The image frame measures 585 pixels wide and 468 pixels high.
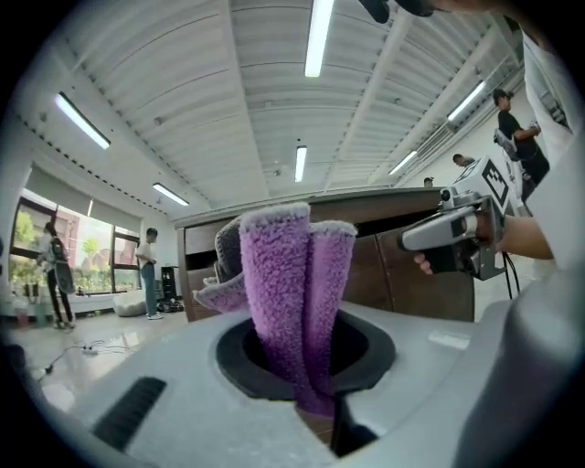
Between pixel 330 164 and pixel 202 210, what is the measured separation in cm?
420.1

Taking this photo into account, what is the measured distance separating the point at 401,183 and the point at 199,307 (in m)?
6.286

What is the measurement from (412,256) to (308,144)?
3.097 metres

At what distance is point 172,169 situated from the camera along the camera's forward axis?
7.329 ft

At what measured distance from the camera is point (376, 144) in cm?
285.4

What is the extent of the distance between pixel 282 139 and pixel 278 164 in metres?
0.743

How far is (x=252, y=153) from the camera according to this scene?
7.810ft

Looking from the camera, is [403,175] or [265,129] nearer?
[265,129]

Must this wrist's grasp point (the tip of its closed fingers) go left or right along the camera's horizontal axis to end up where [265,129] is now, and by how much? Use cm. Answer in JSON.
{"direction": "left", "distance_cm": 53.1}

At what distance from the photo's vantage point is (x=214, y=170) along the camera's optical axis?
9.024 ft

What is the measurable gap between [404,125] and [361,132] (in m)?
1.131

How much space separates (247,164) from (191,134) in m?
1.339

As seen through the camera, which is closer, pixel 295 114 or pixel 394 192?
pixel 394 192

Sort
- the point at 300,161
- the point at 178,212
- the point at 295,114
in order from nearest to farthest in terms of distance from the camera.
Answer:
the point at 295,114 → the point at 300,161 → the point at 178,212

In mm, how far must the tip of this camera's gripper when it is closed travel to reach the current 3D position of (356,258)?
174

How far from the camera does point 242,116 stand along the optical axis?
158.6cm

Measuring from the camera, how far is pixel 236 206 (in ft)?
14.221

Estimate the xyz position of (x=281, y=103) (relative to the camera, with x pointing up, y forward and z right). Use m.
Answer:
(1.974, 1.678, -0.214)

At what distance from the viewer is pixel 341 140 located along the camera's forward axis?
2.665 meters

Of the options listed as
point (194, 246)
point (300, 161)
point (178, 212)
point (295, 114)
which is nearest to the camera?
point (194, 246)

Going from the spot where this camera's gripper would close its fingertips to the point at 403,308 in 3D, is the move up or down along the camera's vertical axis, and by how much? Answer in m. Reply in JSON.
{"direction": "down", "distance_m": 0.115}

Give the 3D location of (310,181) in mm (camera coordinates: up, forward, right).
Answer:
(1555, 4150, 480)

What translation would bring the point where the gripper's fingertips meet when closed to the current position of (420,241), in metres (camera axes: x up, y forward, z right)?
(0.041, 0.020, 0.141)

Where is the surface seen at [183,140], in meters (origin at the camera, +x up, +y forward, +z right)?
(1.589, 1.751, -1.946)

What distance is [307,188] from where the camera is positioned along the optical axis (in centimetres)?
448.7

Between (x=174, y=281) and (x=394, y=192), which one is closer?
(x=394, y=192)

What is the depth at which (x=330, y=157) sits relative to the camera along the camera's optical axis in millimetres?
3219
